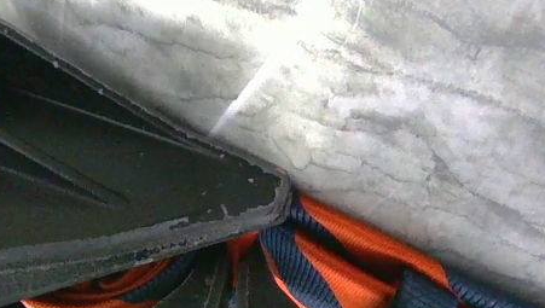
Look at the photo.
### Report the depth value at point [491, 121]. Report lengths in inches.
The camera is 3.4 inches from point [491, 121].

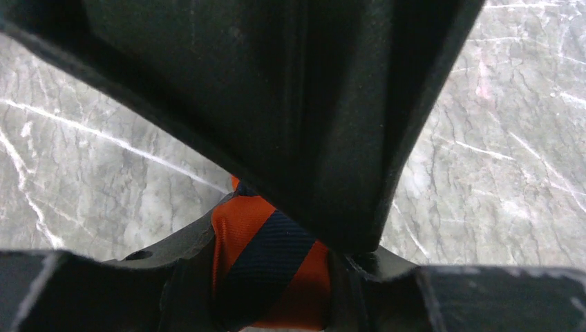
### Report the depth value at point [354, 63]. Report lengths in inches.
The camera is 2.0 inches from point [354, 63].

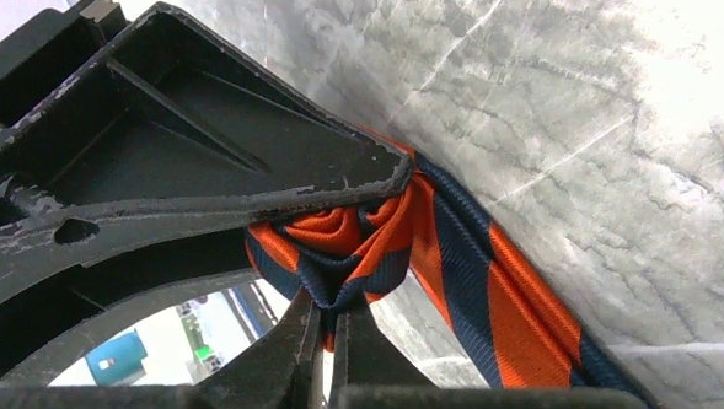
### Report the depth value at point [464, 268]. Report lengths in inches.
The camera is 5.4 inches from point [464, 268].

